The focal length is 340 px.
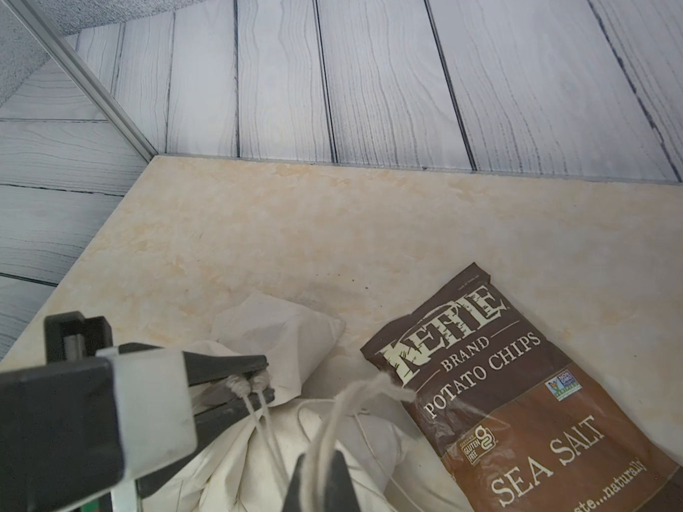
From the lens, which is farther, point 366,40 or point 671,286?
point 366,40

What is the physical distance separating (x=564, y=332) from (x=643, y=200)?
18.1 centimetres

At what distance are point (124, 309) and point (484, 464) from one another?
0.54m

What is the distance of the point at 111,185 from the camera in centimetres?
69.2

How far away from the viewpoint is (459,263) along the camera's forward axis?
0.42 metres

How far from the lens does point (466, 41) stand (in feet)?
1.31

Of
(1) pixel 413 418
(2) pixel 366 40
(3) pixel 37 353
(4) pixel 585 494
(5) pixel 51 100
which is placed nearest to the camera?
(4) pixel 585 494

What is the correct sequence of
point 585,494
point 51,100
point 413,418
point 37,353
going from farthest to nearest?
1. point 51,100
2. point 37,353
3. point 413,418
4. point 585,494

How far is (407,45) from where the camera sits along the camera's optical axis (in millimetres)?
422

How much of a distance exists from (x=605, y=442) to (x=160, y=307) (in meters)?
0.55

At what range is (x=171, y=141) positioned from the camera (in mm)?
719

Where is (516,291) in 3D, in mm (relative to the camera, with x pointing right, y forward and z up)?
(192, 388, -38)

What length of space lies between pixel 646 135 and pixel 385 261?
0.30 metres

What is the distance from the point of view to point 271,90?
53.3 centimetres

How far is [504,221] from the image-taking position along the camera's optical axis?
43.5 cm

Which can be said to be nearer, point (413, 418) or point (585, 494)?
point (585, 494)

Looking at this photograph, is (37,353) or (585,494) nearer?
(585,494)

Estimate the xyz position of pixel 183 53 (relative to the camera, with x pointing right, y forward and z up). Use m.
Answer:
(-0.263, 0.542, 0.309)

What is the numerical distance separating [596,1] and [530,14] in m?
0.05

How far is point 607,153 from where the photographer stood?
1.356 feet

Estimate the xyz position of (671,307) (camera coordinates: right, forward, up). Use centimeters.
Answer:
(31.4, 34.5, -4.6)

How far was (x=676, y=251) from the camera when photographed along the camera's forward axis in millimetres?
372

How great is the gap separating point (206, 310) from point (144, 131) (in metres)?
0.47
